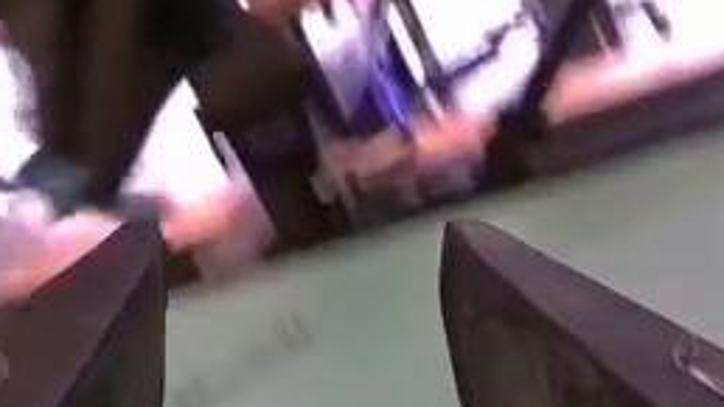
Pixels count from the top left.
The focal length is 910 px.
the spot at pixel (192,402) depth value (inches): 21.8
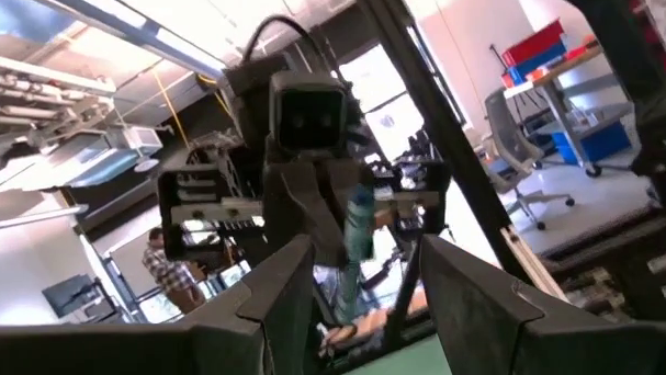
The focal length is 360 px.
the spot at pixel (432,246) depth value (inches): 3.8
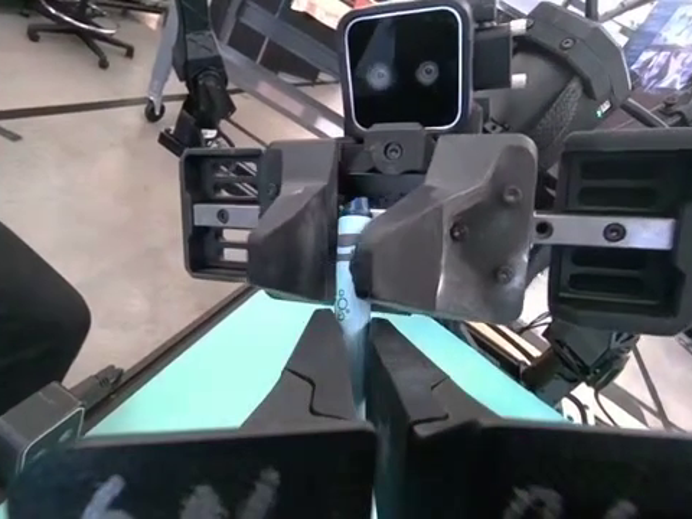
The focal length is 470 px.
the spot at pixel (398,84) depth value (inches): 7.2
